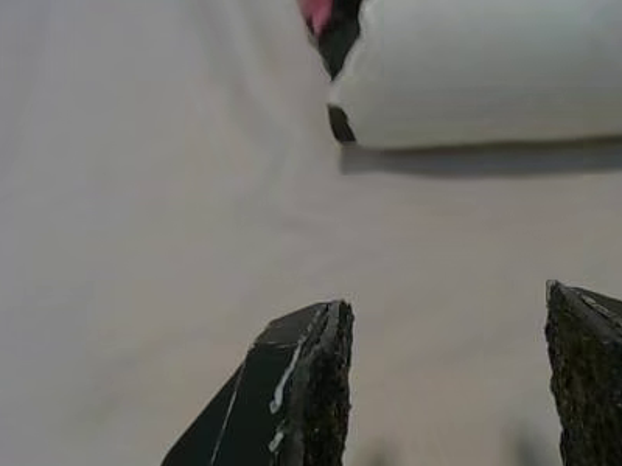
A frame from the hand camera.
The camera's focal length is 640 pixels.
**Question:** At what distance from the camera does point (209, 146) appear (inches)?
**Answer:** 11.6 in

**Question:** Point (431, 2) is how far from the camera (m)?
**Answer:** 0.203 m

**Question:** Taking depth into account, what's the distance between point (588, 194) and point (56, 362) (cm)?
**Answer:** 19.7 cm

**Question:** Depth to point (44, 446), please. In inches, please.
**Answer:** 8.6 in

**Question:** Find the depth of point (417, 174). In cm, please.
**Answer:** 23.8 cm

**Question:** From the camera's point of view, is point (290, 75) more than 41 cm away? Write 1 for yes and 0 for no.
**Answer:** 0

